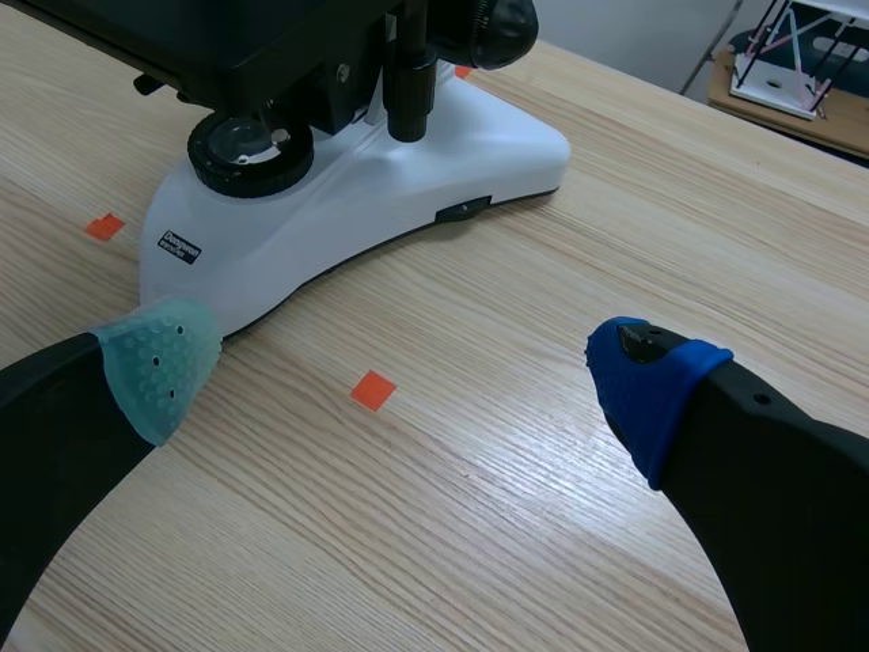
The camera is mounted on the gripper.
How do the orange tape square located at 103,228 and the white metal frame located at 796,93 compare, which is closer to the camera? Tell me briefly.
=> The orange tape square, it seems.
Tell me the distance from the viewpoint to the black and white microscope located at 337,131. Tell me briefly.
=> Estimated at 30.5 cm.
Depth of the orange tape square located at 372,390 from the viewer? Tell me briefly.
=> Close to 30.5 cm.
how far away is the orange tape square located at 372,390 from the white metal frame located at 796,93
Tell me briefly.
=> About 105.1 cm.
